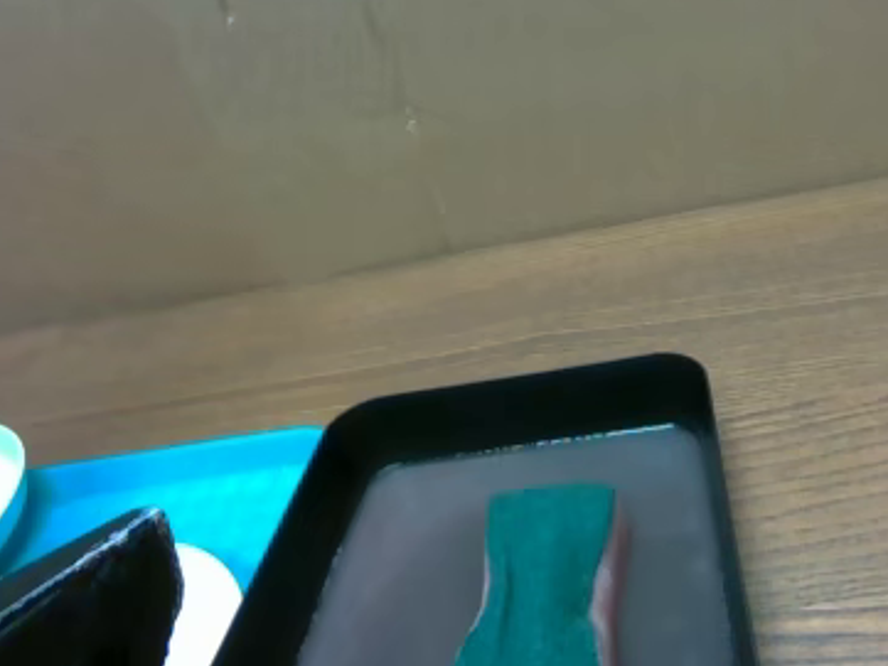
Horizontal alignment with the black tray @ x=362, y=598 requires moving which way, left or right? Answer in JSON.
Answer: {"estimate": "left"}
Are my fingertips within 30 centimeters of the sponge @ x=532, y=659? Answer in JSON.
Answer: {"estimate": true}
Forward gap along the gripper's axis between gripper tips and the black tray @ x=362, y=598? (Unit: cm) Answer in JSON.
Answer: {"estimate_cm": 17.5}
